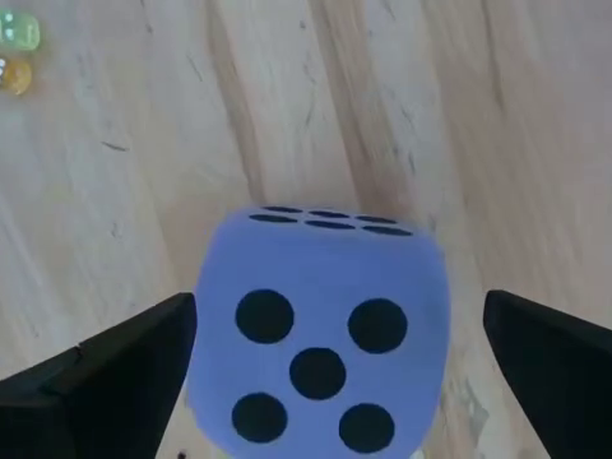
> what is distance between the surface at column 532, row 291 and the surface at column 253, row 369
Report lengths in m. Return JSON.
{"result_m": 0.142}
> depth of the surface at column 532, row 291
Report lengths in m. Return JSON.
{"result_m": 0.193}
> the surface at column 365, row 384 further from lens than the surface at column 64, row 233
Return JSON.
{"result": false}
